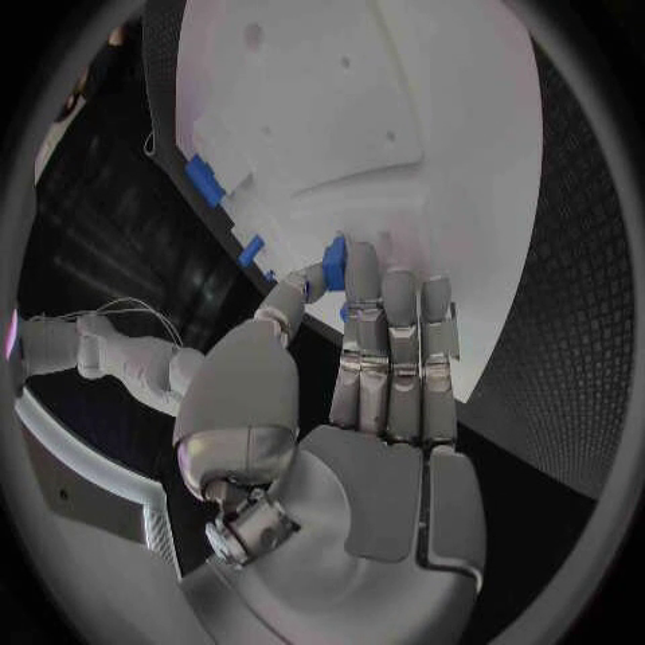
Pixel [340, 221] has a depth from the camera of 12 centimetres.
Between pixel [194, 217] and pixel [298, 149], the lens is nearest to pixel [298, 149].
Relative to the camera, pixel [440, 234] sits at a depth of 8 centimetres.
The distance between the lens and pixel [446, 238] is 8 centimetres.
